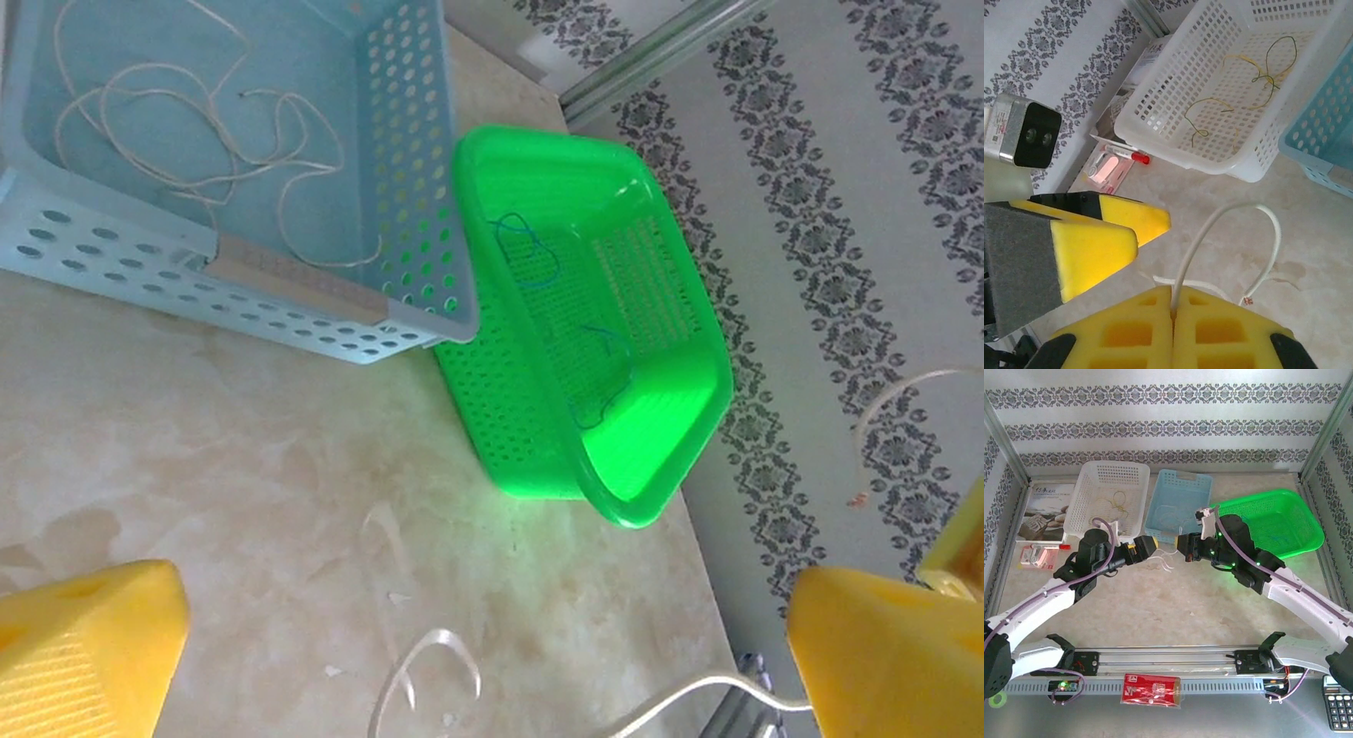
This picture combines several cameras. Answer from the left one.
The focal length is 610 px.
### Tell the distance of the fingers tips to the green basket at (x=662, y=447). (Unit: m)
About 0.390 m.

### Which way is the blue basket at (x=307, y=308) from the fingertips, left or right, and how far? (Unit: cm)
Around 7.3 cm left.

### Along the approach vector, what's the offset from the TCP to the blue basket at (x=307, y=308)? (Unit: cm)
Roughly 16.6 cm ahead of the tips.

